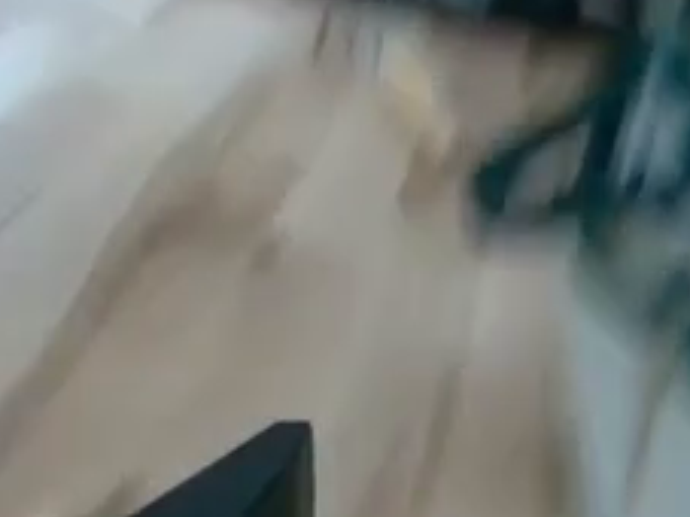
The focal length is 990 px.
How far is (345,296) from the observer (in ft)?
1.237

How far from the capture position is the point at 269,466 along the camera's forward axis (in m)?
0.093

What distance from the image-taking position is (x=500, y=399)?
0.339 meters

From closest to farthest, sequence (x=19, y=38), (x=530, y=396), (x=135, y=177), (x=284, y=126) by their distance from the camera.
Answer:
(x=530, y=396) < (x=135, y=177) < (x=284, y=126) < (x=19, y=38)

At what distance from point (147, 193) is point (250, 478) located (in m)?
0.339

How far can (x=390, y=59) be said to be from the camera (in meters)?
0.591

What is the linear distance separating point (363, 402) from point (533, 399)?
6.2cm

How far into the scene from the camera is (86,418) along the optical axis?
0.302 metres

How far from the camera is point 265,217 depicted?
1.363 feet

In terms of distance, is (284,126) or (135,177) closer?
(135,177)

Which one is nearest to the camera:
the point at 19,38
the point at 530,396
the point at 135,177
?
the point at 530,396

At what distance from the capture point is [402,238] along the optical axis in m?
0.419

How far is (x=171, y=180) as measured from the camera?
1.412 feet

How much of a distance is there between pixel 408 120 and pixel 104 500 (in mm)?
300

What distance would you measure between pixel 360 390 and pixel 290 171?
15.0cm

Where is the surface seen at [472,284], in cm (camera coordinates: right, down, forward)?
(5.2, 1.1, 39.7)

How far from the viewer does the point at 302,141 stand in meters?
0.482

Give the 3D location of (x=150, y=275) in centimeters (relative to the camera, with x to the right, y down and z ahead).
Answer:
(-7.0, 0.6, 36.9)

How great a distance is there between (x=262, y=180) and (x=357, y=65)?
157mm

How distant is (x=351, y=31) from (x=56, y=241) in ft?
0.981

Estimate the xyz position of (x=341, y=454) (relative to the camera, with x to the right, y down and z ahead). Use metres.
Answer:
(0.000, 0.061, 0.305)

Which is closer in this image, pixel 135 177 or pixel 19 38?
pixel 135 177

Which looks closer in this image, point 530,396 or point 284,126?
point 530,396
